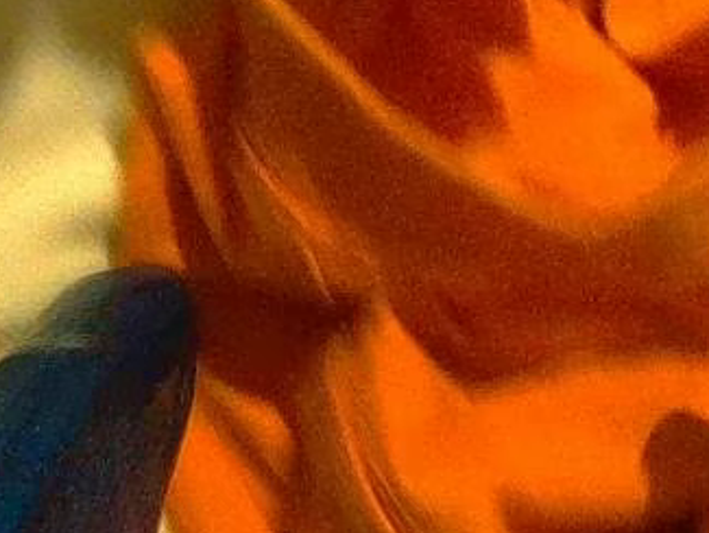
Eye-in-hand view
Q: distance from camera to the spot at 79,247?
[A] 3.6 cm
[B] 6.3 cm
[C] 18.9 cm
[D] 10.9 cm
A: [D]
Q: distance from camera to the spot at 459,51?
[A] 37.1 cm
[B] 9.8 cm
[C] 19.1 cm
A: [B]
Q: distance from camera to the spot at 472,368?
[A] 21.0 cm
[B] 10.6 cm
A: [B]
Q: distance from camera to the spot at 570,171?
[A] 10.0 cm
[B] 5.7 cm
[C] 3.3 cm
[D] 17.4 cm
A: [A]
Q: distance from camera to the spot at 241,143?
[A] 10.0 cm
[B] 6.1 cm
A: [A]
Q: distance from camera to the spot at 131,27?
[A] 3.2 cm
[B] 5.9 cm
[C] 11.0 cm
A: [C]
